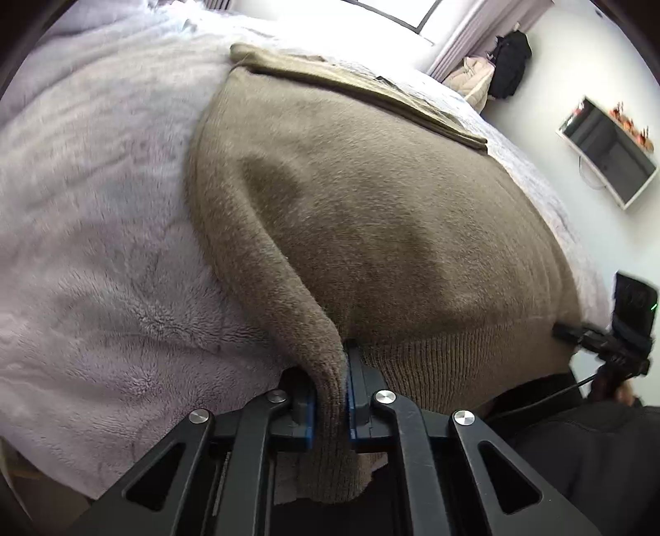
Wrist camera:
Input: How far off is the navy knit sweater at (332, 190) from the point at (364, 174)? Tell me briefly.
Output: The camera can't see the navy knit sweater from here.
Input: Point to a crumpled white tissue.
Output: I can't spot any crumpled white tissue.
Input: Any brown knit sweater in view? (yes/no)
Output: yes
